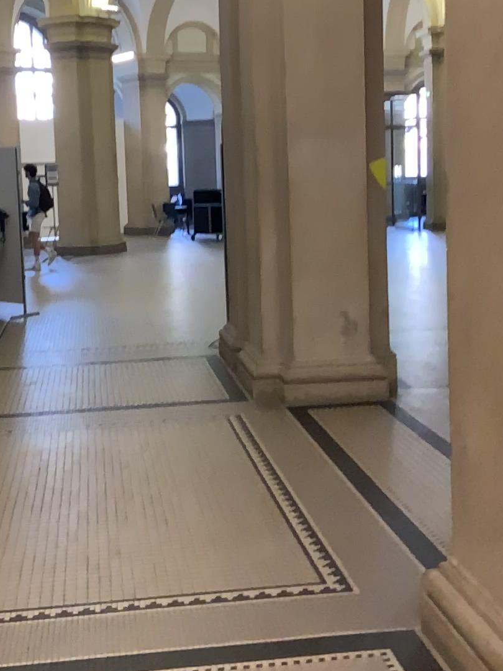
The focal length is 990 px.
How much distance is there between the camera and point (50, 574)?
3.87m

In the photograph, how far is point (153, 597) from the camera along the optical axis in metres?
3.64

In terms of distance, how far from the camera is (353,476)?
489cm

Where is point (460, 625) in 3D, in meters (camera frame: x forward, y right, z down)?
(3.09, 0.62, 0.86)

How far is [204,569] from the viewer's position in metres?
3.88

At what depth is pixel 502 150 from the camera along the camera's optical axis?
2715 millimetres

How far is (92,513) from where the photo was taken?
4.52 metres

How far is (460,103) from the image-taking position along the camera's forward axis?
2771 mm

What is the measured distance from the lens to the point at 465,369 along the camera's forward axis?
2946 millimetres

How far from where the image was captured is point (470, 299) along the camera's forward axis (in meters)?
2.88
